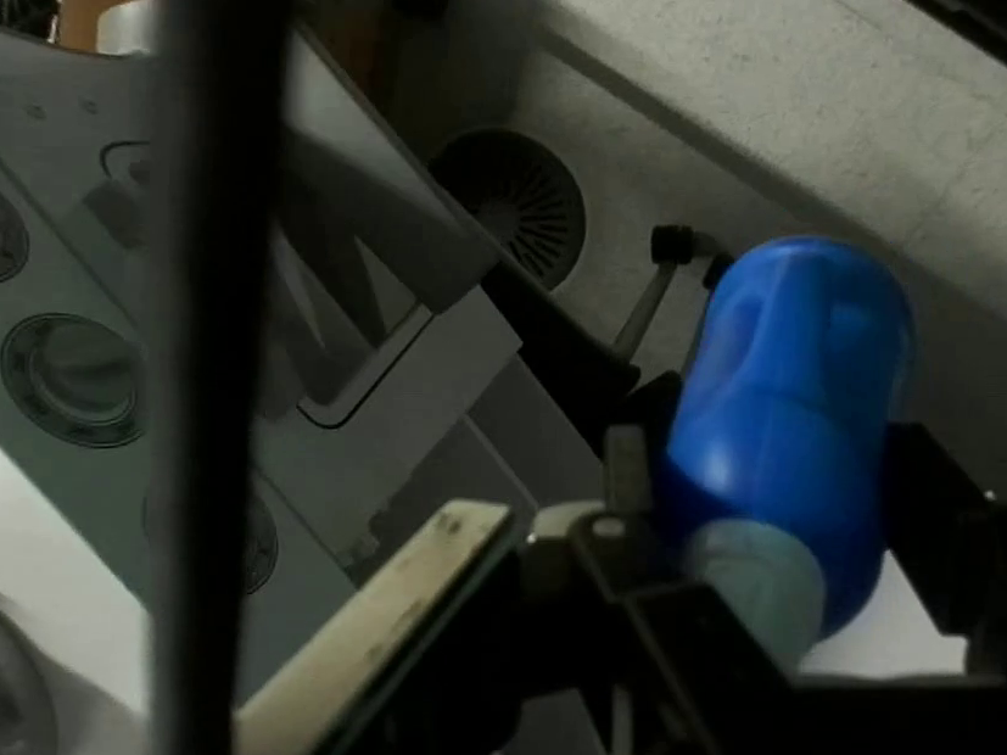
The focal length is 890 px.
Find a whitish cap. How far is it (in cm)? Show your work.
Location: (757, 572)
Endpoints: (710, 524), (819, 634)
Apparent size = √((819 - 710)² + (634 - 524)²) = 155 px
True size ≈ 2.3 cm
Distance = focal length × true size / apparent size = 890 × 2.3 / 155 = 13.2 cm
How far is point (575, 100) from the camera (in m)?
1.119
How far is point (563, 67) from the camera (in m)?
1.108
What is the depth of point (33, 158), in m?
0.367
